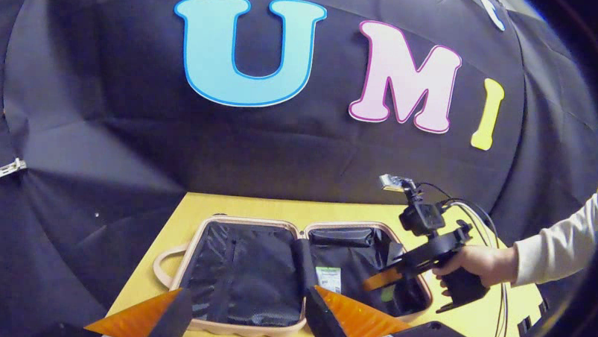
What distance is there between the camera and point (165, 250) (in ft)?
1.485

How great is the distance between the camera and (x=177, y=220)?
0.566 meters

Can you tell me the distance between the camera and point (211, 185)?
644mm

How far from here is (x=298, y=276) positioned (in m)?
0.411

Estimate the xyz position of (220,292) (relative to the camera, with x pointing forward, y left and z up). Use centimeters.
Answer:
(33.9, 12.4, -24.1)

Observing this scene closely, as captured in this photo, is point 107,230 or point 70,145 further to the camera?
point 107,230

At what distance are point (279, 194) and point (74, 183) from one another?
58.0 centimetres

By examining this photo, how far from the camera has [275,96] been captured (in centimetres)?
50.4

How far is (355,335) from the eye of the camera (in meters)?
0.084

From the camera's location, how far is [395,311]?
1.202ft

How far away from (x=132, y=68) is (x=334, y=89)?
0.464m

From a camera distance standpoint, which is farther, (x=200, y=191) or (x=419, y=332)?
(x=200, y=191)

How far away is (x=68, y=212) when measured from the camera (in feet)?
1.249

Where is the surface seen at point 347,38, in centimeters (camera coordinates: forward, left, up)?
(46.8, -12.8, 33.5)

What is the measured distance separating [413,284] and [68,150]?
866mm

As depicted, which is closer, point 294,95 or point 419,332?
point 419,332

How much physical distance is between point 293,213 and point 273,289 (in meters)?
0.322

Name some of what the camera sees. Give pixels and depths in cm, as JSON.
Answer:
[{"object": "open suitcase", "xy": [250, 274], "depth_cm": 39.5}]
